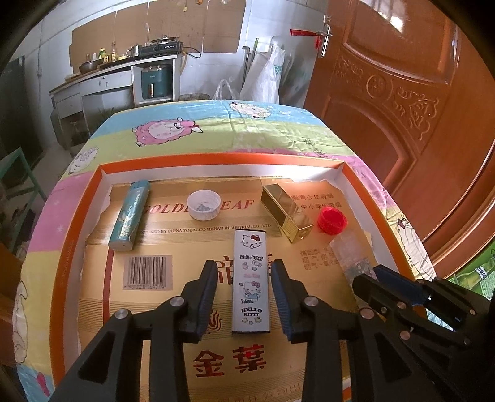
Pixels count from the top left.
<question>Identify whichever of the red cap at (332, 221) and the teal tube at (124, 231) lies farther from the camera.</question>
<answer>red cap</answer>
